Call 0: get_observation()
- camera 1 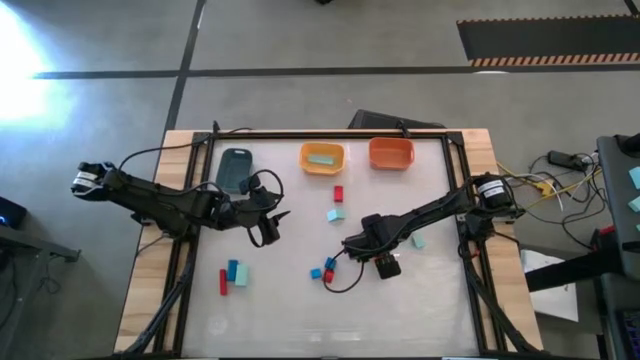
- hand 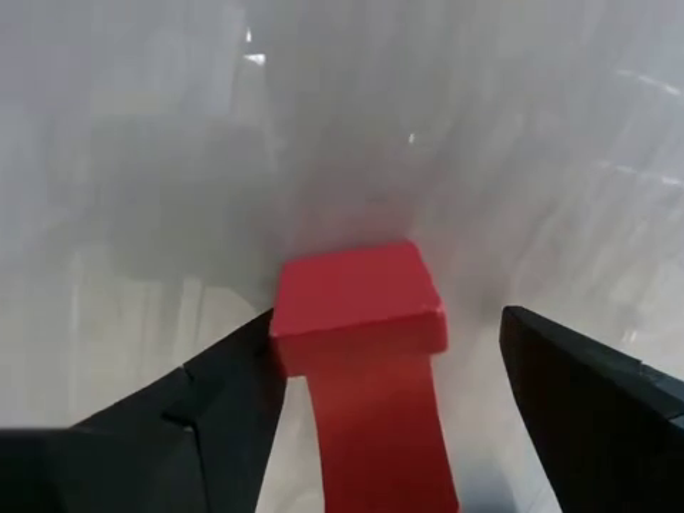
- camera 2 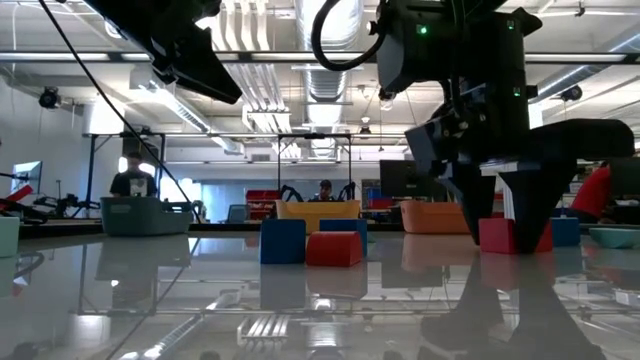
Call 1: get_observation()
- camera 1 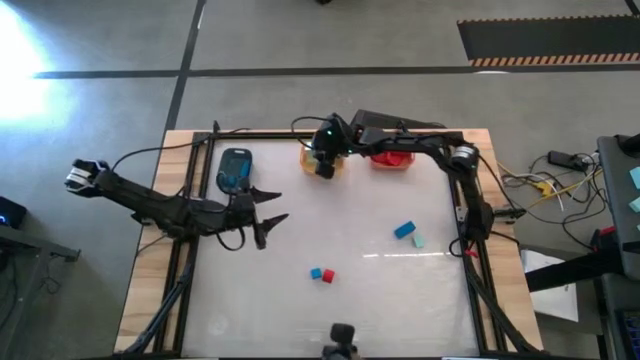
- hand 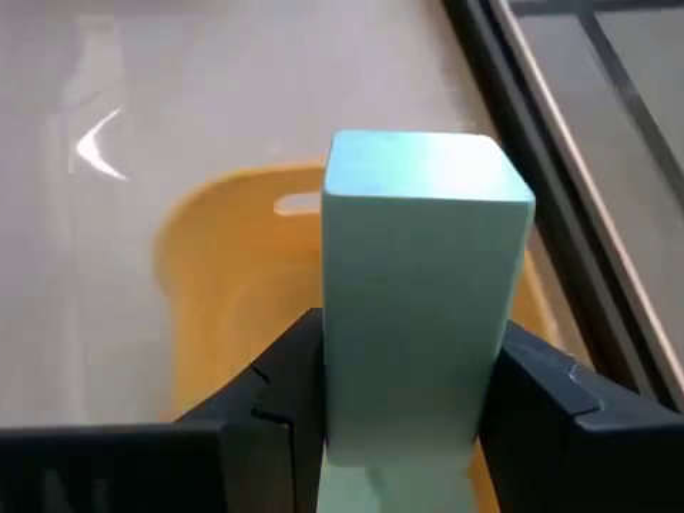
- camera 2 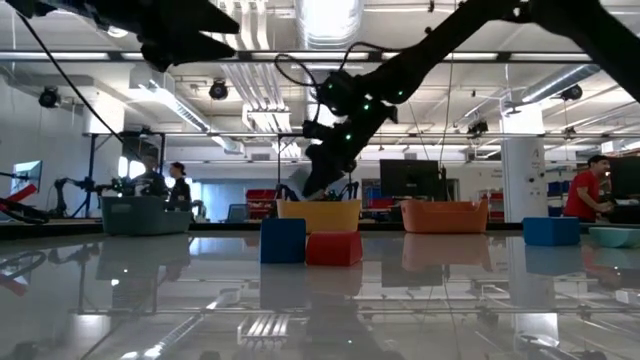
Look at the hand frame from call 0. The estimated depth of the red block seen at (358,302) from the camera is 8.1 cm.
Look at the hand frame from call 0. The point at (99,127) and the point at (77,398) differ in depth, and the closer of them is the point at (99,127).
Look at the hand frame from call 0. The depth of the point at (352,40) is 7.9 cm.
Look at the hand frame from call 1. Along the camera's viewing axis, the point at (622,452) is 5.0 cm out.
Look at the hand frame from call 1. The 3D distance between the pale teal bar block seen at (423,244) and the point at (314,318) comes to 4.2 cm.
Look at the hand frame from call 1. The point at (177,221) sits 12.2 cm from the camera.
